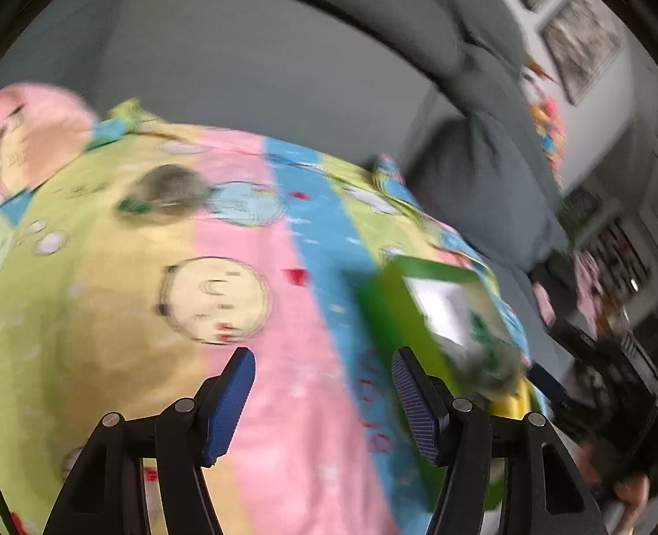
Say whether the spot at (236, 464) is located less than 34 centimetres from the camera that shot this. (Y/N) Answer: Y
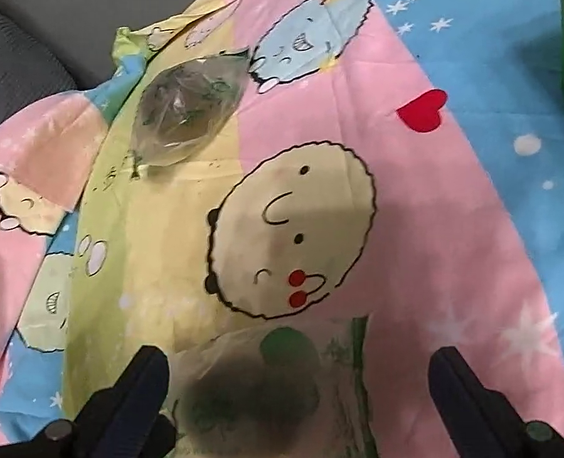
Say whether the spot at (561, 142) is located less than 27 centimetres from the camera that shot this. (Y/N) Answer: Y
